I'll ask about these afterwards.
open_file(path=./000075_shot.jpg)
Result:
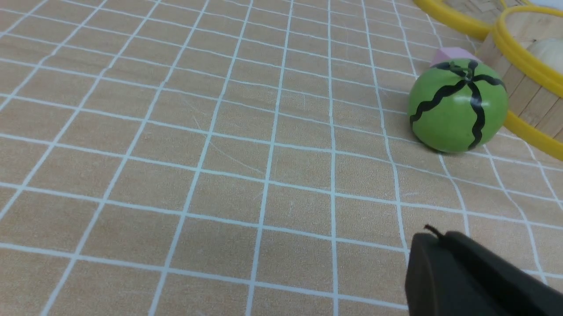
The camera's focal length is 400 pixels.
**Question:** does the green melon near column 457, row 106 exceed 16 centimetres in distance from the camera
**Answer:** yes

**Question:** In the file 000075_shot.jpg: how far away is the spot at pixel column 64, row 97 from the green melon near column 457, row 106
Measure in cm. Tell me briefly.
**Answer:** That's roughly 28.7 centimetres.

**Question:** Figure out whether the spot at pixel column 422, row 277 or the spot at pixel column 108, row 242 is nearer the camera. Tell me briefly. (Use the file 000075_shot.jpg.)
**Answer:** The spot at pixel column 422, row 277, it seems.

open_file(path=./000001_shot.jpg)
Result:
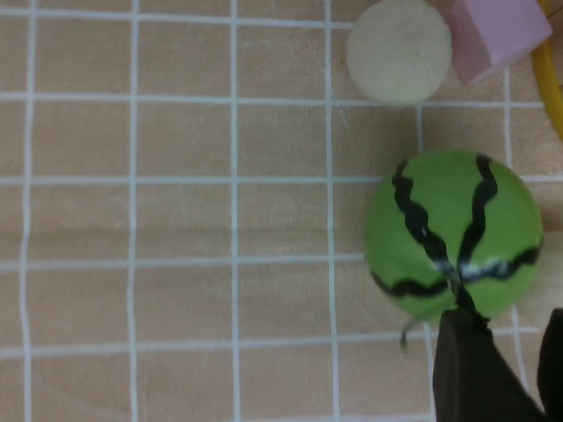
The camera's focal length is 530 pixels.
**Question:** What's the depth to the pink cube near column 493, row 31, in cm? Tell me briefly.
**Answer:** About 24.2 centimetres.

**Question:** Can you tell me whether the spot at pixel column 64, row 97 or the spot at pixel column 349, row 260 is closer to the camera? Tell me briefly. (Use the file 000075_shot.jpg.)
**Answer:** Looks like the spot at pixel column 349, row 260.

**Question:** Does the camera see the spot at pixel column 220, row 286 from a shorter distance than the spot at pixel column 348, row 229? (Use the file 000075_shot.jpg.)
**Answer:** yes

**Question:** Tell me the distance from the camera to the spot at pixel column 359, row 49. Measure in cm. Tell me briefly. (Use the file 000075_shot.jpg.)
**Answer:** It's about 44.4 centimetres away.

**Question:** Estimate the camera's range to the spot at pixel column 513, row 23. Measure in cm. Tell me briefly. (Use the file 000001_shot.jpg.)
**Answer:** It's 24.2 centimetres away.

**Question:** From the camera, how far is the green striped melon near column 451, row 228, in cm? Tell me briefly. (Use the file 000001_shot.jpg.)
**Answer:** Roughly 19.7 centimetres.

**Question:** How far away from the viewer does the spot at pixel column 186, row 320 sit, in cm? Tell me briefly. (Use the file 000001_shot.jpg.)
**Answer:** Somewhere near 25.6 centimetres.

